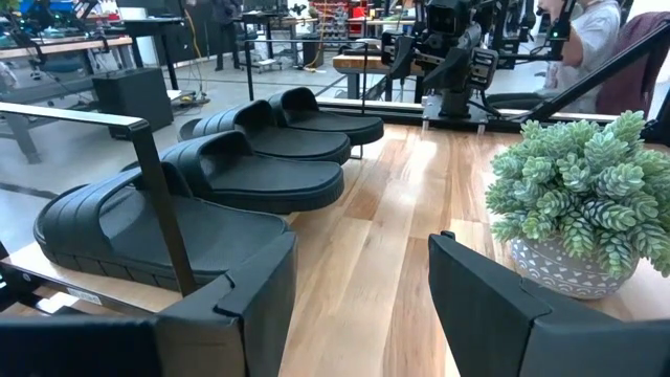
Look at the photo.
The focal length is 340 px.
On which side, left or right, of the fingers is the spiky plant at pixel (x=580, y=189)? right
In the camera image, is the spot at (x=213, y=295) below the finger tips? yes
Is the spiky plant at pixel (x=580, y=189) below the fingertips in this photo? no
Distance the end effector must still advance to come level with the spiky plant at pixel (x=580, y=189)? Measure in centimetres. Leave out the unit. 13.2
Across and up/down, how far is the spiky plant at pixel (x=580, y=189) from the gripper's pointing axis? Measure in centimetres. 16.4 to the right and 2.5 down
